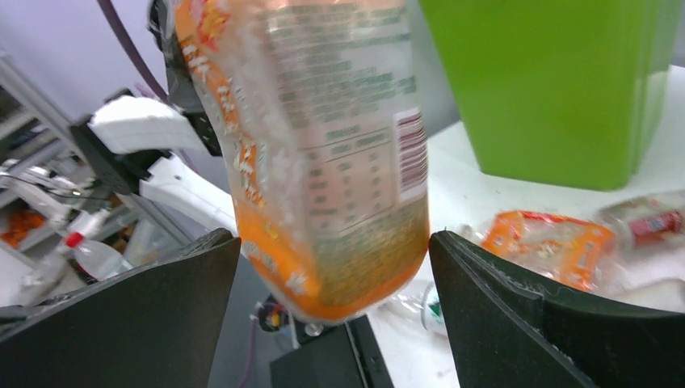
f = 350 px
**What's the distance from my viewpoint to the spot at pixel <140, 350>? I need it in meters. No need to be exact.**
0.08 meters or so.

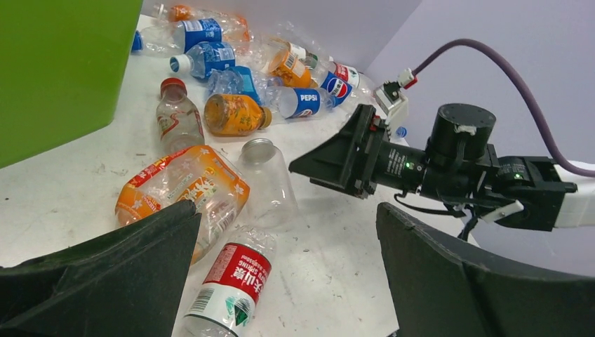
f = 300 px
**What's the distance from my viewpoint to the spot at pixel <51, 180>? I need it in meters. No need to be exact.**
0.34 meters or so.

